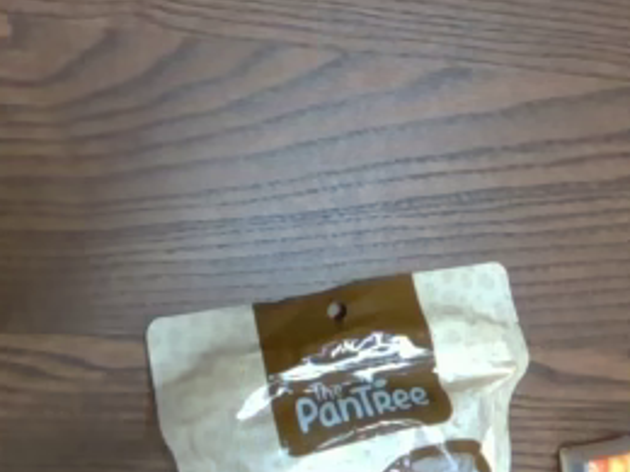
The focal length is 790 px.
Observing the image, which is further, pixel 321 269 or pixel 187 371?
pixel 321 269

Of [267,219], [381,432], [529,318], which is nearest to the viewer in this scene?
[381,432]

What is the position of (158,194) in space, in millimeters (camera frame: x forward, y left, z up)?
(316, 62, 16)

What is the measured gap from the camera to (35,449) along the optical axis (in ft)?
0.994

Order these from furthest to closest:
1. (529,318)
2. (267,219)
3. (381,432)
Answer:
(529,318) → (267,219) → (381,432)

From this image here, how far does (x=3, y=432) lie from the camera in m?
0.301

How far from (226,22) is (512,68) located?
12.4 cm

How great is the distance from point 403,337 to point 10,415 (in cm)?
15.7

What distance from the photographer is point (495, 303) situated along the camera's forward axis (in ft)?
1.107

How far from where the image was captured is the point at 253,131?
324mm

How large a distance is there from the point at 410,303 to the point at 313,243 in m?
0.047

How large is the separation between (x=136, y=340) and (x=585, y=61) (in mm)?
228

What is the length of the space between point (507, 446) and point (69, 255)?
0.656ft

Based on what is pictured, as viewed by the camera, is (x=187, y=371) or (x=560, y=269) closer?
(x=187, y=371)

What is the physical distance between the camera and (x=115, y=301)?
311 mm

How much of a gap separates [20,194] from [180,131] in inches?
2.61

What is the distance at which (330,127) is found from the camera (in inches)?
13.01

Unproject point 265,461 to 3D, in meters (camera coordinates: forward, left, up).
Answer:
(0.295, 0.019, -0.086)

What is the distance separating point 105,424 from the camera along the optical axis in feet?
1.011

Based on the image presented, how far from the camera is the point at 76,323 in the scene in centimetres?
30.8

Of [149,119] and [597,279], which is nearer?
[149,119]

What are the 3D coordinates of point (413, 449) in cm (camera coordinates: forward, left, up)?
(30.3, -3.8, -8.4)

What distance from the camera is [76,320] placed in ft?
1.011
